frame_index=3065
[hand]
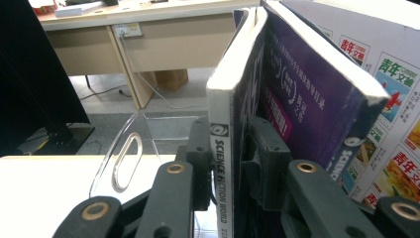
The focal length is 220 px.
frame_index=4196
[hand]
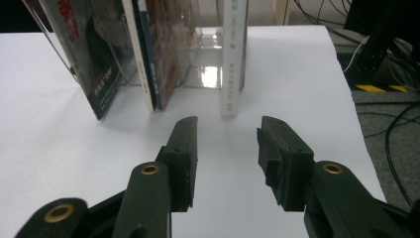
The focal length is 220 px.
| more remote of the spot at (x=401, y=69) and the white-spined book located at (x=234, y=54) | The spot at (x=401, y=69) |
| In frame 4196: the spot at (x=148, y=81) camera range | 23 centimeters |
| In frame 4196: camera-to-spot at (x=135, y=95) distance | 29 centimeters |
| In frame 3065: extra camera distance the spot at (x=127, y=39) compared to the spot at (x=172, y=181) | 137 centimeters |
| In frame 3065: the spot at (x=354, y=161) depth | 14 centimeters |
